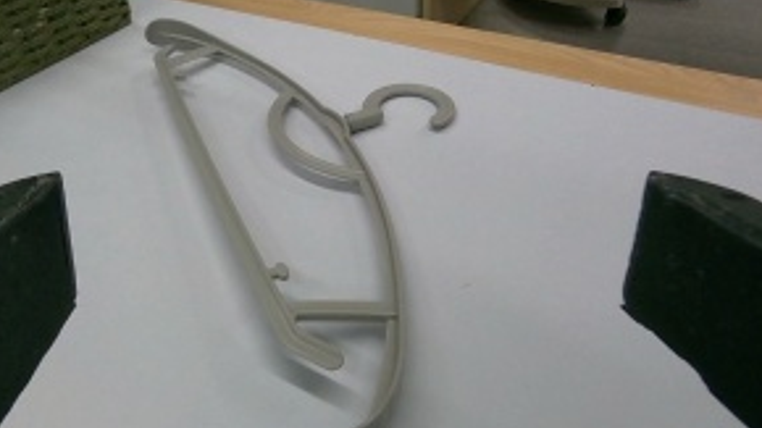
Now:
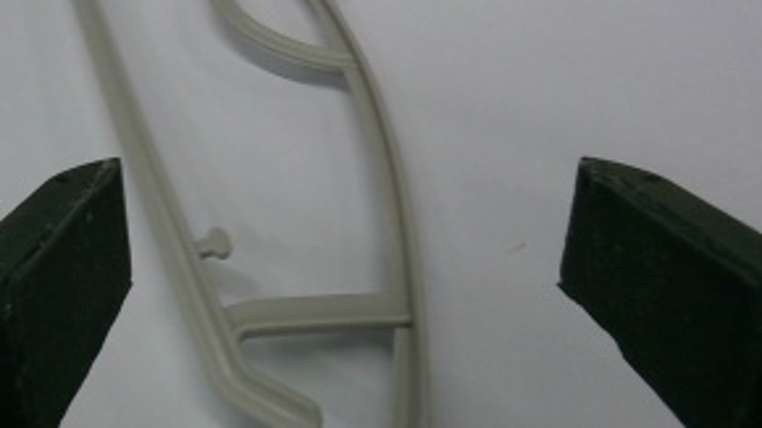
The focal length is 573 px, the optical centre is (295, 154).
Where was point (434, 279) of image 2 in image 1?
[413, 301]
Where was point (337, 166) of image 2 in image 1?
[353, 237]
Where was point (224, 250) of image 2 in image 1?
[285, 274]
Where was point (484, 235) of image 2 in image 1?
[445, 277]
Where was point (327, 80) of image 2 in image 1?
[348, 187]
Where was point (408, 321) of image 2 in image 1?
[395, 315]
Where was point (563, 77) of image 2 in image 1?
[501, 188]
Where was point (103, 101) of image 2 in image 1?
[201, 197]
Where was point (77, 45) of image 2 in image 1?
[182, 163]
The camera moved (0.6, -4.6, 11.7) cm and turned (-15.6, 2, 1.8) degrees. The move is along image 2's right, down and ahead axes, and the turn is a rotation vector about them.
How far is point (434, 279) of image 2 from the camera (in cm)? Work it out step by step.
Same point in image 1: (413, 301)
Lens distortion: small
Without the rotation = (413, 301) rotated by (15.6, -2, -1.8) degrees = (391, 138)
Parallax in y = 138 - 279 = -141 px
Pixels from centre = 138 - 154 = -16 px
Depth = (focal length × move down - pixels from centre × move ahead) / parallax = (573 × (-4.6) - (-16) × 11.7) / (-141) = (-2635.8 - (-187.2)) / (-141) = -2448.6 / (-141) = 17.4 cm
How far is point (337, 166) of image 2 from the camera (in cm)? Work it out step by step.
Same point in image 1: (353, 237)
Lens distortion: small
Without the rotation = (353, 237) rotated by (15.6, -2, -1.8) degrees = (333, 78)
Parallax in y = 78 - 166 = -88 px
Pixels from centre = 78 - 154 = -76 px
Depth = (focal length × move down - pixels from centre × move ahead) / parallax = (573 × (-4.6) - (-76) × 11.7) / (-88) = (-2635.8 - (-889.2)) / (-88) = -1746.6 / (-88) = 19.8 cm
